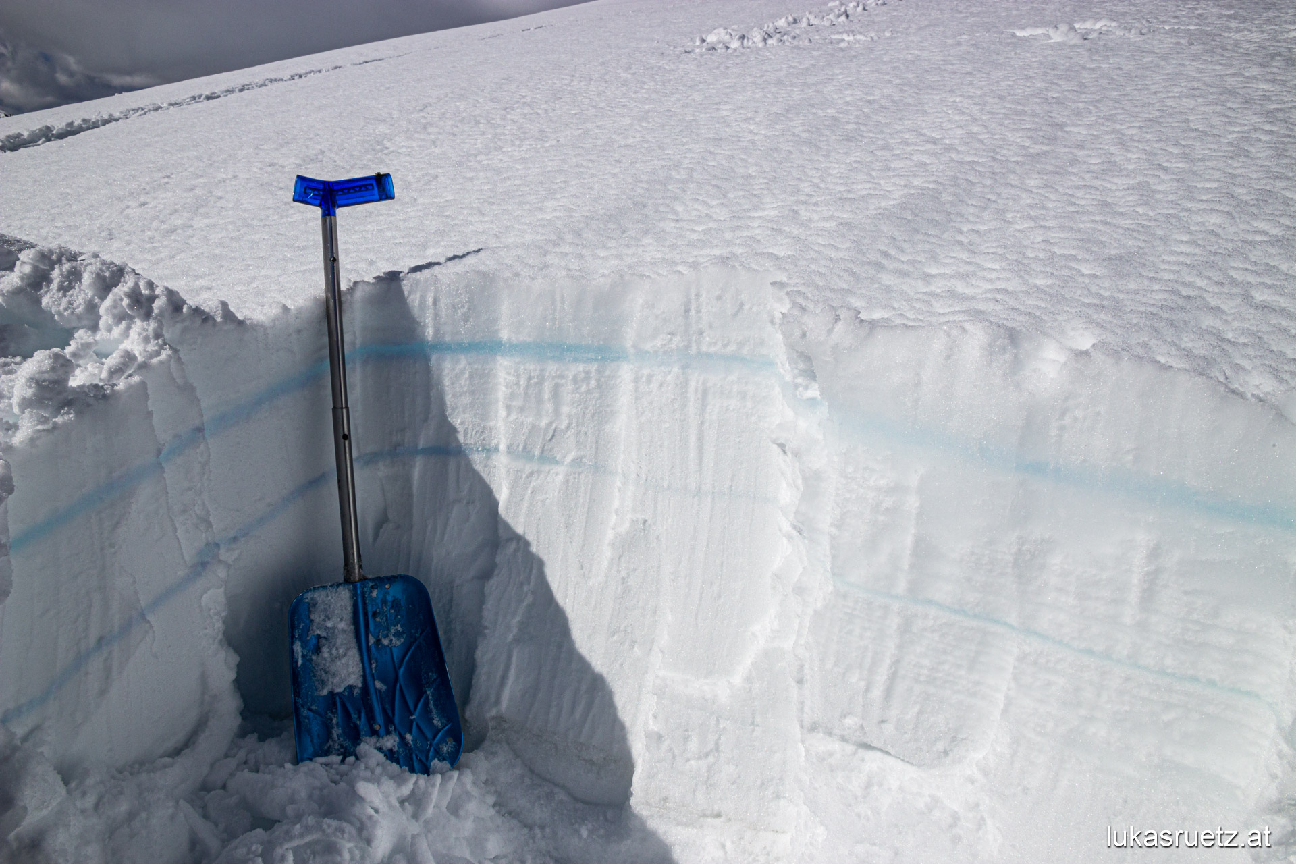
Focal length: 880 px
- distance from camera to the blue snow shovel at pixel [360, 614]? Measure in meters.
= 1.269
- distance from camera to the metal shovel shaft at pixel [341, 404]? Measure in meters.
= 1.270
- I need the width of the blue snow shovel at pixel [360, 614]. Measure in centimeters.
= 18.7
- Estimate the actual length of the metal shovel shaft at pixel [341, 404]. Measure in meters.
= 0.527
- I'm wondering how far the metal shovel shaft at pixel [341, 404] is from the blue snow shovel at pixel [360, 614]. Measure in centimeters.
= 30.3
